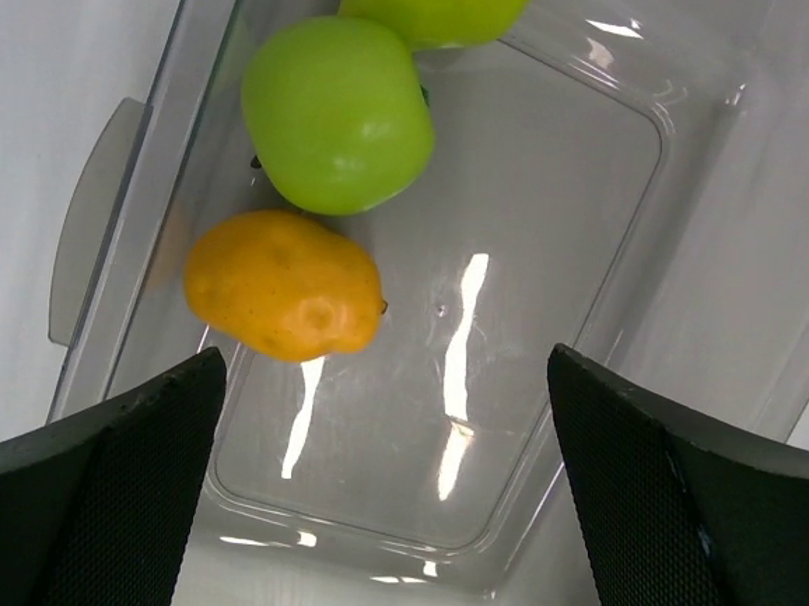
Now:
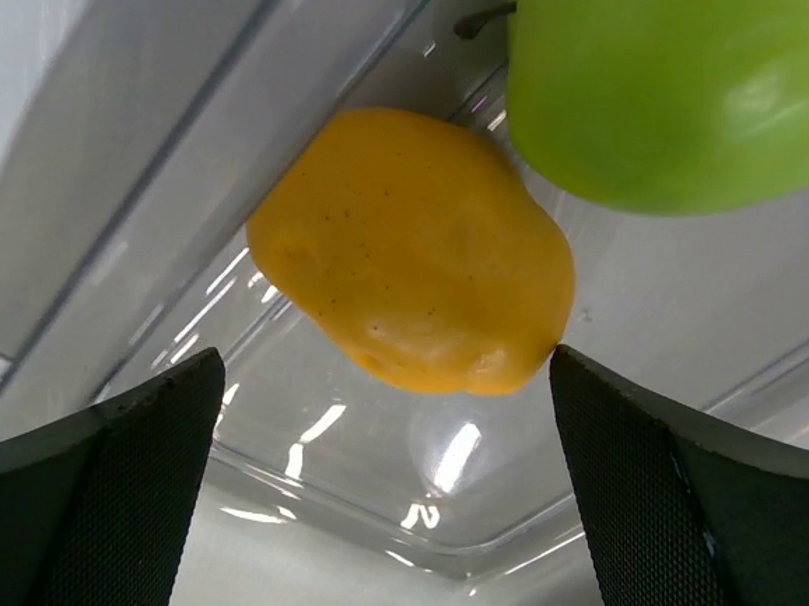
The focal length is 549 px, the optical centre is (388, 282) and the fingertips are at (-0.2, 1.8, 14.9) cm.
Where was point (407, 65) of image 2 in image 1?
[245, 192]
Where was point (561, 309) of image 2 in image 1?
[365, 277]
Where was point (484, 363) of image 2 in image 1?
[331, 321]
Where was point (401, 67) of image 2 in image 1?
[242, 194]
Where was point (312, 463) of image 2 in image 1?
[297, 491]
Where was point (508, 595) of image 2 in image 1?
[524, 603]
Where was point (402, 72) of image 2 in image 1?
[244, 196]
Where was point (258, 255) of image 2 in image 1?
[189, 300]
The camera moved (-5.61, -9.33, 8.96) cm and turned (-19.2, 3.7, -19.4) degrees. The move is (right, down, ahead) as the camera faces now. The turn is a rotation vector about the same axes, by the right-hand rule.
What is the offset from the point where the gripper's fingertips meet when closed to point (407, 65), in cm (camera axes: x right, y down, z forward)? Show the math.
In image 1: (245, 192)
Lens distortion: small
Corrected for the turn = (245, 192) rotated by (19.2, -3.7, 19.4) degrees = (263, -76)
Shift in x = 263 − 407 = -144 px
Pixels from centre = 263 − 388 = -125 px
Depth = (focal length × move right − pixels from centre × move ahead) / shift = (549 × (-5.61) − (-125) × 8.96) / (-144) = (-3079.89 − (-1120)) / (-144) = -1959.89 / (-144) = 13.6 cm
Right of the camera = (x − centre x) × depth / focal length = (407 − 388) × 13.6 / 549 = 0.5 cm
Down from the camera = (y − centre y) × depth / focal length = (65 − 282) × 13.6 / 549 = -5.4 cm
From the fingertips = (right, down, depth) − fingertips = (0.5, -5.4, 13.6) − (-0.2, 1.8, 14.9) = (0.7, -7.2, -1.3) cm
Between the fingers? no
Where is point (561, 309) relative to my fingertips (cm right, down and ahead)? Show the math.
In image 1: (365, 277)
Lens distortion: small
Corrected for the turn = (365, 277) rotated by (19.2, -3.7, 19.4) degrees = (363, 74)
Shift in y = 74 − 309 = -235 px
Pixels from centre = 74 − 282 = -208 px
Depth = (focal length × move down − pixels from centre × move ahead) / shift = (549 × (-9.33) − (-208) × 8.96) / (-235) = (-5122.17 − (-1863.68)) / (-235) = -3258.49 / (-235) = 13.9 cm
Right of the camera = (x − centre x) × depth / focal length = (561 − 388) × 13.9 / 549 = 4.4 cm
Down from the camera = (y − centre y) × depth / focal length = (309 − 282) × 13.9 / 549 = 0.7 cm
From the fingertips = (right, down, depth) − fingertips = (4.4, 0.7, 13.9) − (-0.2, 1.8, 14.9) = (4.6, -1.1, -1.0) cm
Between the fingers? maybe
